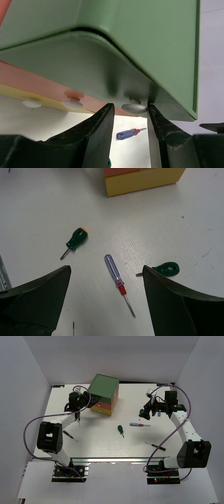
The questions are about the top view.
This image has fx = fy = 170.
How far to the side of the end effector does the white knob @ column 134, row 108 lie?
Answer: 0.4 centimeters to the right.
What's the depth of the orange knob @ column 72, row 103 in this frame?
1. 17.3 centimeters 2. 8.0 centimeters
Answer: 1.
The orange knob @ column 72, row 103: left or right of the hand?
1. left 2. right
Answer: 1.
